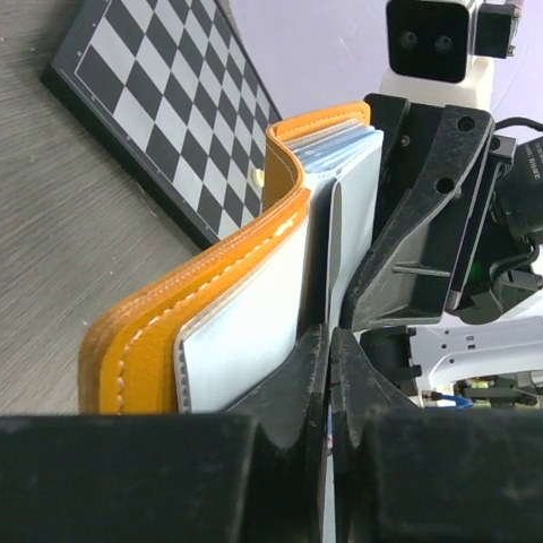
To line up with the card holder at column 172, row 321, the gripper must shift left.
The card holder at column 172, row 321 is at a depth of 7.3 centimeters.
